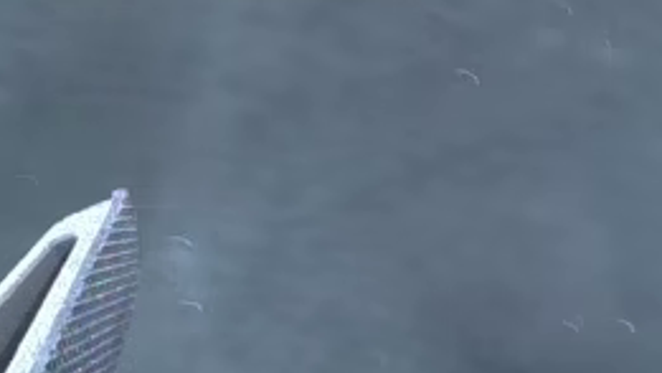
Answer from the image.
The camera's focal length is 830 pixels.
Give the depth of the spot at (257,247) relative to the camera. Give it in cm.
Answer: 24.0 centimeters, roughly.
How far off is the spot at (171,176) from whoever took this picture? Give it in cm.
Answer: It's about 25.5 centimeters away.
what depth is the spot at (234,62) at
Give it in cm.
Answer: Looks like 27.5 centimeters.
